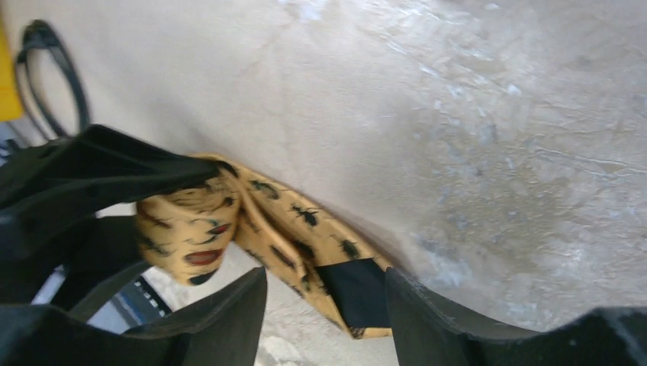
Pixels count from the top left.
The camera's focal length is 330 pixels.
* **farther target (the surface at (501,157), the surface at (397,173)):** The surface at (397,173)
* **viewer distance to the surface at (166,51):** 23.0 centimetres
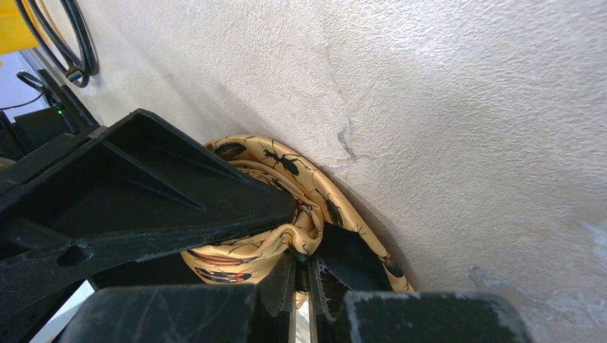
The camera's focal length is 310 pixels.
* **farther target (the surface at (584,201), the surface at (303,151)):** The surface at (303,151)
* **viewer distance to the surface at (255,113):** 15.1 centimetres
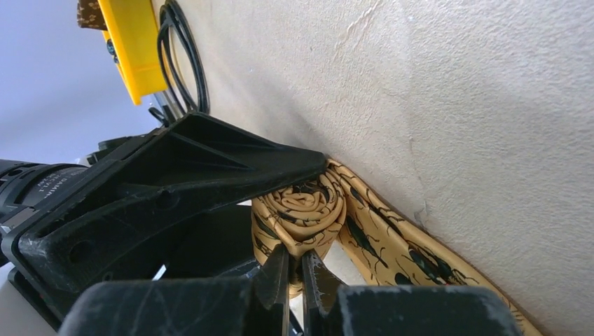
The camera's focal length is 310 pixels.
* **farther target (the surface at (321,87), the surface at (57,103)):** The surface at (57,103)
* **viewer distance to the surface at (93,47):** 63.0 centimetres
